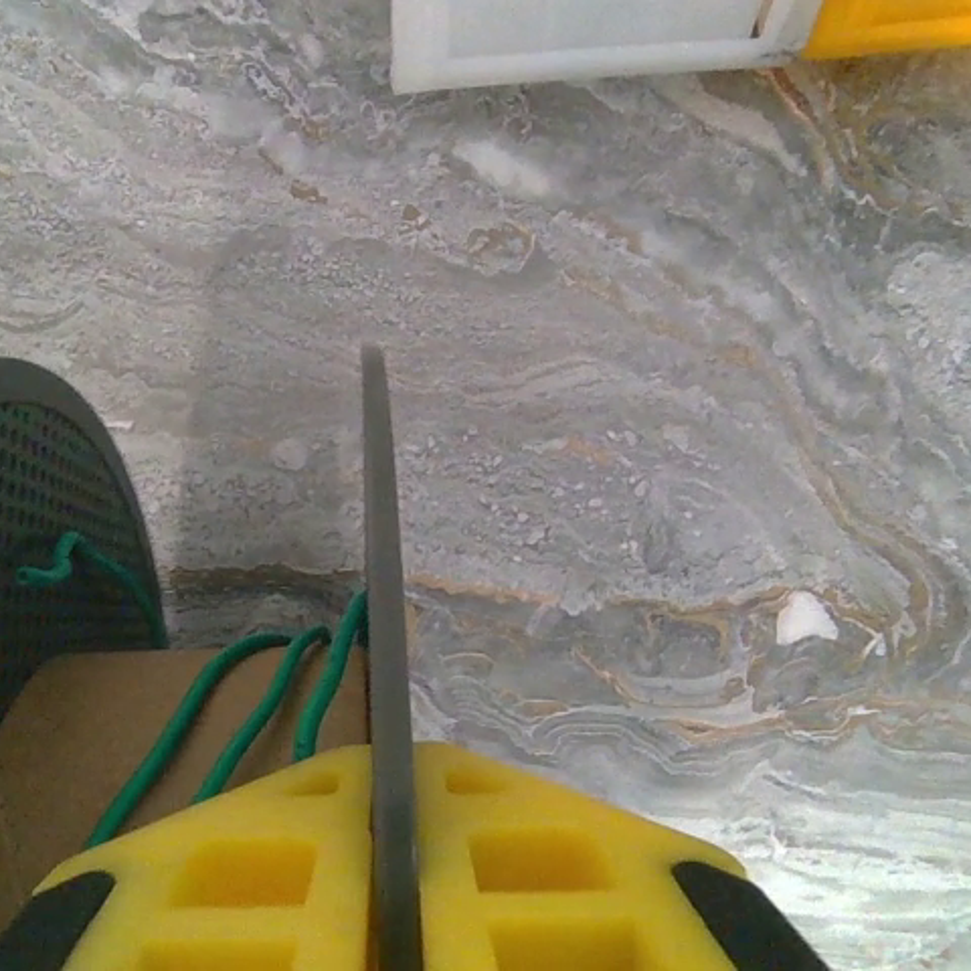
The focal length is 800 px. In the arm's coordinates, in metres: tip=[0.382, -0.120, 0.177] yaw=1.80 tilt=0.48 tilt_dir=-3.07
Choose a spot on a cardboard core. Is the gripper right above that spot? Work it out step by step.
Cardboard core: pixel (92, 713)
Spot straight below the gripper: (344, 611)
Gap right in the image ≈ -0.051 m
Gap up in the image ≈ -0.006 m
Image right, in the arm's axes = (cos(yaw), sin(yaw)) = (cos(1.80), sin(1.80)) = (-0.227, 0.974)
Image up, in the arm's axes = (-sin(yaw), cos(yaw)) = (-0.974, -0.227)
Move = gap right * image right + gap up * image up = -0.051 * (-0.227, 0.974) + (-0.006) * (-0.974, -0.227) = (0.017, -0.048) m
Goal = tip + move = (0.382, -0.120) + (0.017, -0.048) = (0.399, -0.168) m
Length of the move = sqrt(0.017^2 + (-0.048)^2) = 0.051 m
Lined up (within 0.02 m)? 0.051 >= 0.02, so no
